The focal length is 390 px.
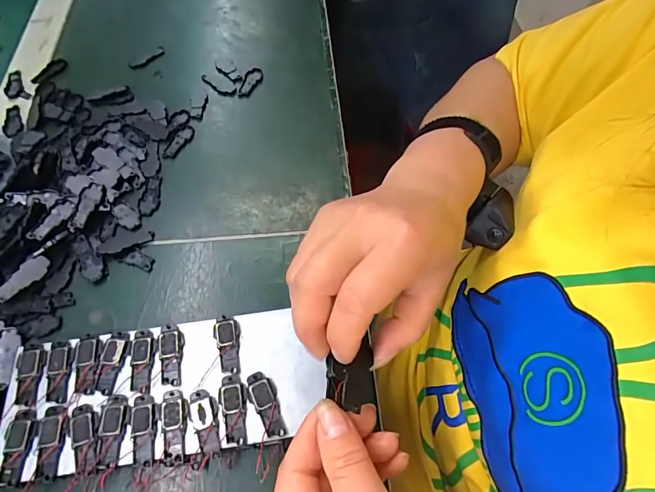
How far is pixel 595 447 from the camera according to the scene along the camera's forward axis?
182 mm

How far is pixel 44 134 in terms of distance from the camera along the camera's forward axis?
362 mm

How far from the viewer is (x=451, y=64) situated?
0.684 m

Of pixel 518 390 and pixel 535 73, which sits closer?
pixel 518 390

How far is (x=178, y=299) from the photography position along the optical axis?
0.940 ft

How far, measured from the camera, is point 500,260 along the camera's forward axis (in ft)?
0.843

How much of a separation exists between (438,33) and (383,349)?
1.984ft

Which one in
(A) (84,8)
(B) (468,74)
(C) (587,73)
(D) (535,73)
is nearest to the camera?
(C) (587,73)

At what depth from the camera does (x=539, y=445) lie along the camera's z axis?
0.200m

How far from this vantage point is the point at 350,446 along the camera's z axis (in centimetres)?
18.2

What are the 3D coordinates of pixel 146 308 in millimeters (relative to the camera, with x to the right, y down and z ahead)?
(-133, 46, 284)

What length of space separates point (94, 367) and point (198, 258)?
0.100 metres

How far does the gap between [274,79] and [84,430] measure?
344 millimetres

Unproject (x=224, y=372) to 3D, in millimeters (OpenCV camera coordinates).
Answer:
(-65, 80, 245)

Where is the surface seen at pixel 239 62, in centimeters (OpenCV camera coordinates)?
(-9.2, -19.1, 40.4)

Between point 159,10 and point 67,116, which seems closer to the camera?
point 67,116

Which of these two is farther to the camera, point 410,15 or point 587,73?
point 410,15

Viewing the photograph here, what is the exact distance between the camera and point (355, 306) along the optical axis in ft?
0.574

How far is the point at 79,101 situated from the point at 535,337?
0.441m

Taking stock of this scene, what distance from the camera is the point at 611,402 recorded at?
0.186m

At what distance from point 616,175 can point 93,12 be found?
551mm

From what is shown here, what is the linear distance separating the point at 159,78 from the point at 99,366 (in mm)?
289

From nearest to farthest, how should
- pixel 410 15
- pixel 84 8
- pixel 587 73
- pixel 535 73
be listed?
pixel 587 73, pixel 535 73, pixel 84 8, pixel 410 15
